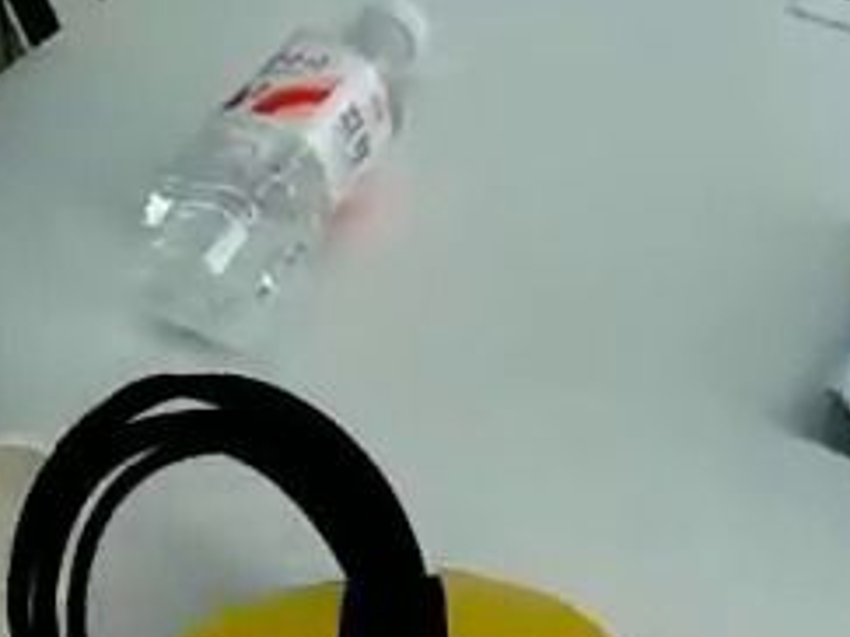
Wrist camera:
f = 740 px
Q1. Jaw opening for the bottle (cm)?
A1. 5.6 centimetres.

